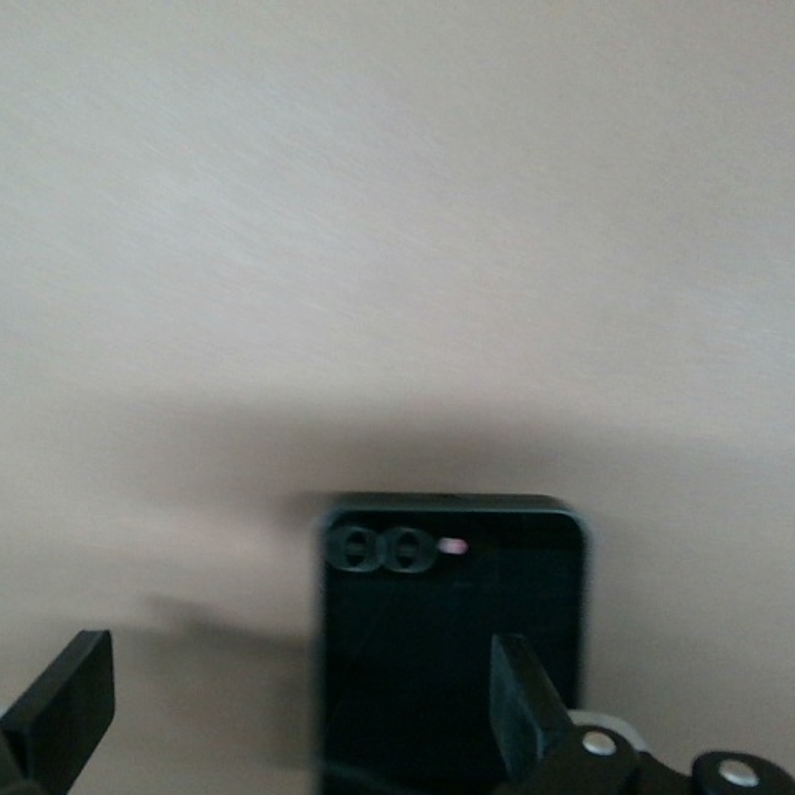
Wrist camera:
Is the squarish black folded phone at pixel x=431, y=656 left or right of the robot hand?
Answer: Right.
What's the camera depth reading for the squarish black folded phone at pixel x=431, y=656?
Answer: 0.15 meters.
